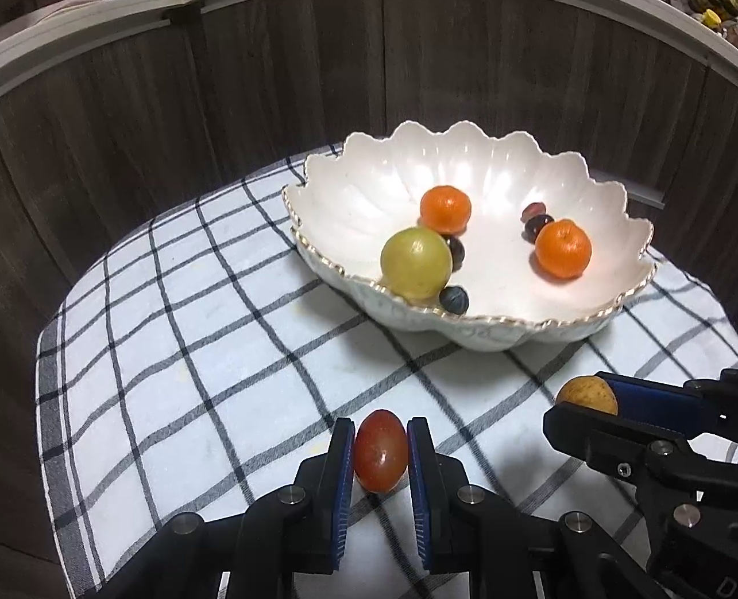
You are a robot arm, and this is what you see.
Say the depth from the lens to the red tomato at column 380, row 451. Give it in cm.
approx. 10.4cm
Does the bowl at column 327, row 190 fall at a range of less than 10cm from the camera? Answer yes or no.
no
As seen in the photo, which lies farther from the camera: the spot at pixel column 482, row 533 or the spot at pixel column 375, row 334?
the spot at pixel column 375, row 334
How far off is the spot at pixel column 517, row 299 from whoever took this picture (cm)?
approx. 23.9cm
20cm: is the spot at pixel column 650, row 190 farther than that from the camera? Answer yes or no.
yes
